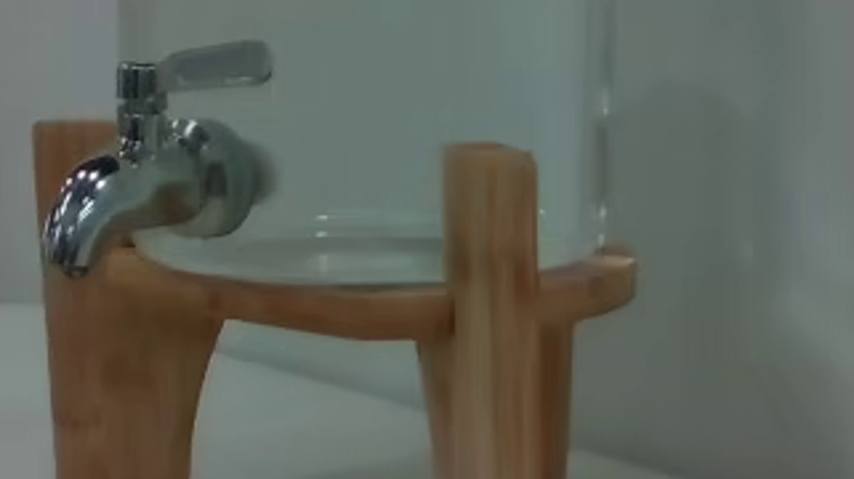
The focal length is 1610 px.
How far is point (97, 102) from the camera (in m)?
0.893
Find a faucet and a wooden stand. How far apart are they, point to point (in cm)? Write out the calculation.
Faucet: at (152, 160), depth ≈ 43.4 cm
Wooden stand: at (490, 403), depth ≈ 42.7 cm
Gap in the image plane ≈ 11.2 cm
Depth gap = 43.4 - 42.7 = 0.7 cm
Total distance = sqrt(gap in the image plane^2 + depth gap^2) = sqrt(11.2^2 + 0.7^2) = 11.2 cm
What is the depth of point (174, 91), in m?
0.433
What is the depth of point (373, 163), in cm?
44.8
